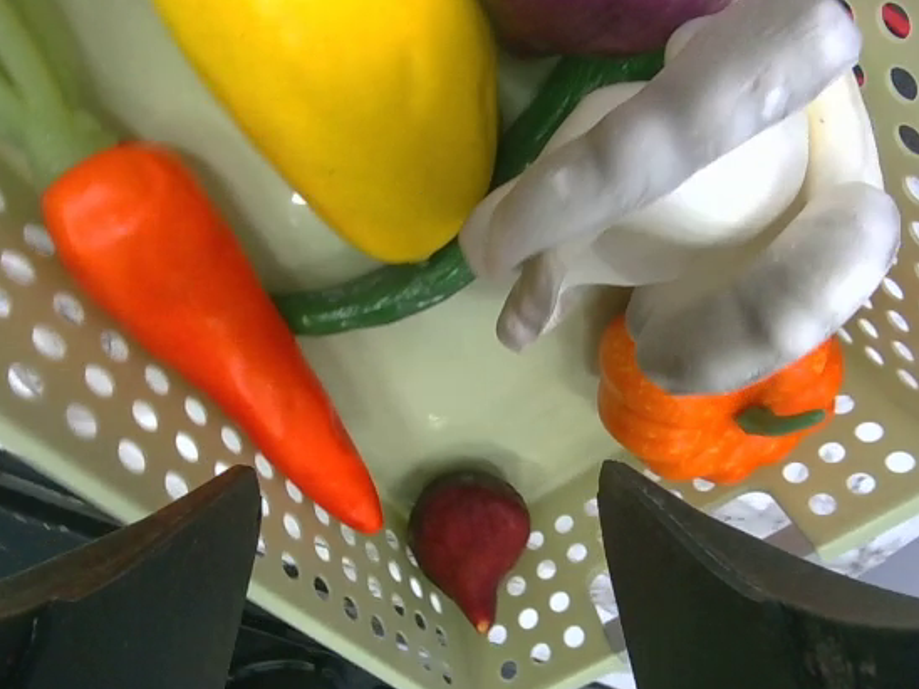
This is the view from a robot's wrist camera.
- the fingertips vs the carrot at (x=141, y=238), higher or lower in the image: Lower
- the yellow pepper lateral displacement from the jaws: 14 millimetres left
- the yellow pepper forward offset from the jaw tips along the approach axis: 55 millimetres
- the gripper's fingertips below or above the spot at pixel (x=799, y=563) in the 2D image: Above
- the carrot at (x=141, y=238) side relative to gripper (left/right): Left
